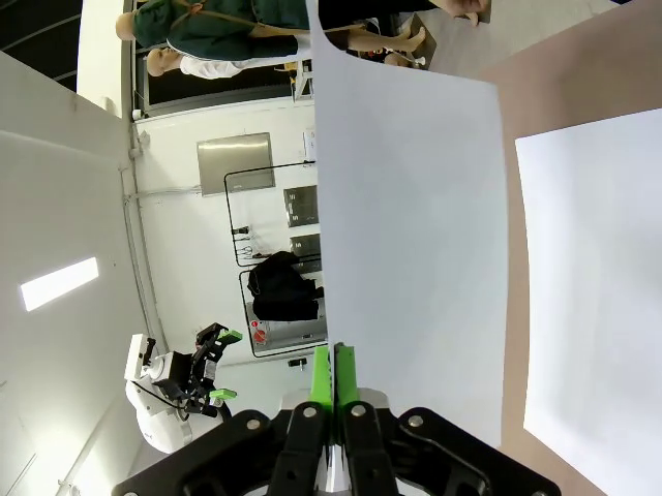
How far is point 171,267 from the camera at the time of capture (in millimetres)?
4171

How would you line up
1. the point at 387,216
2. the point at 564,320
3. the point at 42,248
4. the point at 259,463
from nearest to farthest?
the point at 259,463
the point at 387,216
the point at 564,320
the point at 42,248

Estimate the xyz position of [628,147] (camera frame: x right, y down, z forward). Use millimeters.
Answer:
(191, -72, 178)

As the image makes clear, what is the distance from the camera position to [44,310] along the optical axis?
2.152 metres

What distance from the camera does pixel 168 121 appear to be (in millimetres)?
3944

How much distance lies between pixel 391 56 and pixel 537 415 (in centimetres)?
237.3

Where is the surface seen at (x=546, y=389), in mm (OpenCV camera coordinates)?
(204, 124, 299)

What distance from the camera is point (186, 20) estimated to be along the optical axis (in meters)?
1.408

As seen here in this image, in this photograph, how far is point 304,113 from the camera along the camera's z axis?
160.65 inches

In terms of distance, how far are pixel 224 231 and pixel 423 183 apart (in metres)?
4.206

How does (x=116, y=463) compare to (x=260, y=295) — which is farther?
(x=260, y=295)

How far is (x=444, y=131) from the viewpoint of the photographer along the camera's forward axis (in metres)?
0.183

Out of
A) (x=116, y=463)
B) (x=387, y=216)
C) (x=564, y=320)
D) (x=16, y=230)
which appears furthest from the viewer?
(x=116, y=463)

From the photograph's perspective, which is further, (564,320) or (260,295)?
(260,295)

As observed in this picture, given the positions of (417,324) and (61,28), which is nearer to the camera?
(417,324)

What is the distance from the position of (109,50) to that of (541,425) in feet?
16.084

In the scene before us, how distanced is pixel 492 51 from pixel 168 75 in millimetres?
3876

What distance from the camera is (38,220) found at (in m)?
2.195

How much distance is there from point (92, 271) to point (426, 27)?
11.020 ft

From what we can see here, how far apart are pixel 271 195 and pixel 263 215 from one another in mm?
243

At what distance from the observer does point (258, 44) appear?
1.609m

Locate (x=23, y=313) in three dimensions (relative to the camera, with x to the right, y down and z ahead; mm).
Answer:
(-2105, 376, 1891)

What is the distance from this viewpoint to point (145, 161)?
397.9cm
